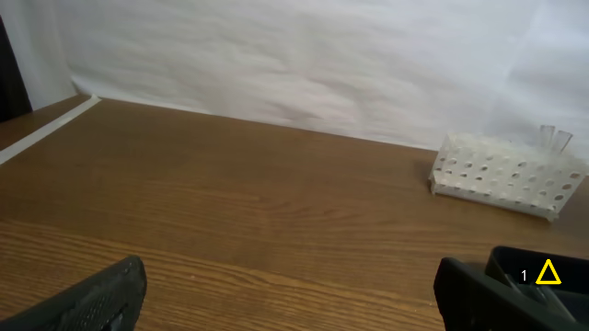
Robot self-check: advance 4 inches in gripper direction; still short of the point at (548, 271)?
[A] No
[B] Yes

B

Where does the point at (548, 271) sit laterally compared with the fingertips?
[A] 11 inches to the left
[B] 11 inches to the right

B

